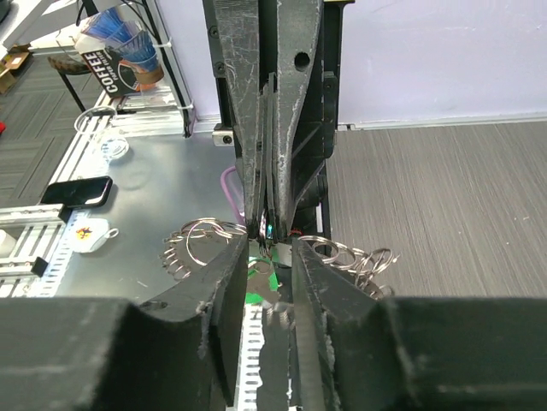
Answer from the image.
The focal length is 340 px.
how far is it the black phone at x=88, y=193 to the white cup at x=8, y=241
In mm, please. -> 164 millimetres
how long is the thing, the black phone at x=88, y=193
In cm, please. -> 14.4 centimetres
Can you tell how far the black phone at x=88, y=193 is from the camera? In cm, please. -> 67.7 centimetres
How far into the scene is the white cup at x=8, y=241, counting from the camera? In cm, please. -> 62.9 centimetres
